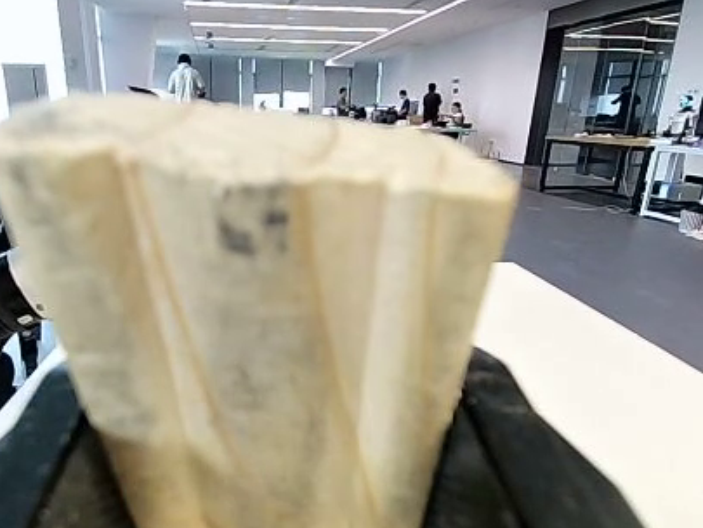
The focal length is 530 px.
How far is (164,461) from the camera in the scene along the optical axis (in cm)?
6.4

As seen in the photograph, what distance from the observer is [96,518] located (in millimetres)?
59

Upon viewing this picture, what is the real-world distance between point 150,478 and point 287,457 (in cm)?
1.9

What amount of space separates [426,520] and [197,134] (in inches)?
2.34

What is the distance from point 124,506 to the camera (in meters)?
0.07

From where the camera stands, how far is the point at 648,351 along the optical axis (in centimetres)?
60.5

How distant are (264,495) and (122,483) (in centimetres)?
1.9

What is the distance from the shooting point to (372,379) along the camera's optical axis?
0.06 m

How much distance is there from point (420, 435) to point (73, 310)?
0.142 ft

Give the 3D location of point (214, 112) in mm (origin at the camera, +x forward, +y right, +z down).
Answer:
(61, -16, -18)

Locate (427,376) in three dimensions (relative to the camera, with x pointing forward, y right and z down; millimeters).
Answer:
(62, 9, 13)

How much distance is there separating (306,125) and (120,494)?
0.05m

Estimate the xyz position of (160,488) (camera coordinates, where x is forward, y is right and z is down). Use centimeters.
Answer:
(6.6, -2.5, 3.0)

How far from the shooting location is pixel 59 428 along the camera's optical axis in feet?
0.19

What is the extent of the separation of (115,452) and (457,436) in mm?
43

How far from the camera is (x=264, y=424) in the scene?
0.202 feet

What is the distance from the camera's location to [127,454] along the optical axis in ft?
0.21

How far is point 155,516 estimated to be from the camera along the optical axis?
0.225 ft
